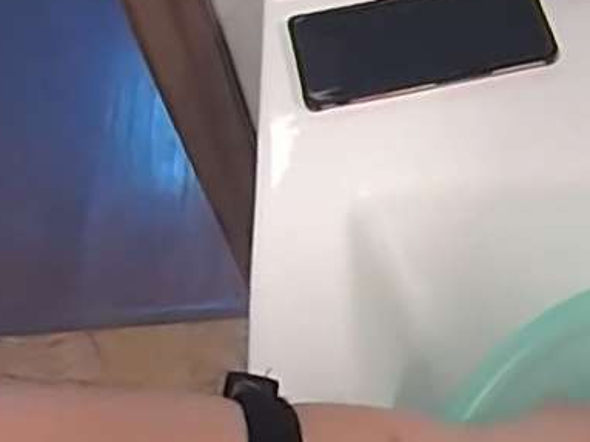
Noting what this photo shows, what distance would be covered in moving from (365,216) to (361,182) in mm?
22

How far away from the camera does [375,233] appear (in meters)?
0.555

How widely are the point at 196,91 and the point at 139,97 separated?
1245mm

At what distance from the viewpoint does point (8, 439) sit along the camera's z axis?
0.992ft

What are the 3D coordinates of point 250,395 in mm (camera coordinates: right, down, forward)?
(-17, 69, 358)

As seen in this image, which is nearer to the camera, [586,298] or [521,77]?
[586,298]

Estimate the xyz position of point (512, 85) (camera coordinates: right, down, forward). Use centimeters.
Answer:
(14.4, -9.0, 57.5)

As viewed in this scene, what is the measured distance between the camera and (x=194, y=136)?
2.454 feet

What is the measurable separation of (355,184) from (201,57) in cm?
20.8

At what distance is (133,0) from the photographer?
0.670 m

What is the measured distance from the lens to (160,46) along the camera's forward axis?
27.59 inches

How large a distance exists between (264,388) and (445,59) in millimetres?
302

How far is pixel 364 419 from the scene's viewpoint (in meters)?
0.348

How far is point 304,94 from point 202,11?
0.140 meters

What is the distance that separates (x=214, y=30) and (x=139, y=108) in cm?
126.7

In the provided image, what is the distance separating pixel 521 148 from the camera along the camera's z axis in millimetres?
560

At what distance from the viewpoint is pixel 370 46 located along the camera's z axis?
0.592 meters

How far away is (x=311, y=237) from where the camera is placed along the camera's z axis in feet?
1.815

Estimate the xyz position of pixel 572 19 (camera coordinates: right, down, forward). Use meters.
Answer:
(0.191, -0.140, 0.595)
